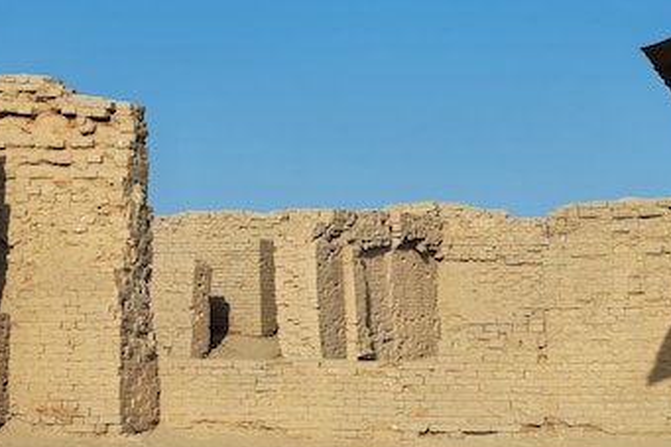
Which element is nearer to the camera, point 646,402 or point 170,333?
point 646,402

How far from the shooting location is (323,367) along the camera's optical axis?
682 inches

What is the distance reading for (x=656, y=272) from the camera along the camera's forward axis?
16204mm

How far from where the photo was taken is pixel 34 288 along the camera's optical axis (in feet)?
55.9

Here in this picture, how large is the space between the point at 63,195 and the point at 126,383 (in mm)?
2538

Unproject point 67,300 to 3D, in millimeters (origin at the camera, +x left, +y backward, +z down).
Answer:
(3310, -16910, 954)

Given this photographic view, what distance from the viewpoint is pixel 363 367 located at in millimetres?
17190

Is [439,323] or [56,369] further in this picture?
[439,323]

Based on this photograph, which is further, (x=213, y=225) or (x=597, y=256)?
(x=213, y=225)

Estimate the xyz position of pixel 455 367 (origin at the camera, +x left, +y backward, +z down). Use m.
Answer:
(-1.50, -16.79, 1.79)

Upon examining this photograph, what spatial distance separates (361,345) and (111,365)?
7.42 meters

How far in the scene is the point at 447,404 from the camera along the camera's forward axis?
16.8 metres

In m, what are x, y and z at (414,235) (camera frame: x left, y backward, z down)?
(-1.39, -23.90, 0.21)

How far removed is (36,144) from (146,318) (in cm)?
259

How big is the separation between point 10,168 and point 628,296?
790 cm

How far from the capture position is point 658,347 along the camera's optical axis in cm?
1595

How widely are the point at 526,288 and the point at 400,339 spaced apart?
262cm

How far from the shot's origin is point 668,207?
16.6 metres

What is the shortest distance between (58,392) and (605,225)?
7.13 m

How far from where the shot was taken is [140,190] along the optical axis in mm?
17620

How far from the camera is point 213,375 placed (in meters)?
17.6
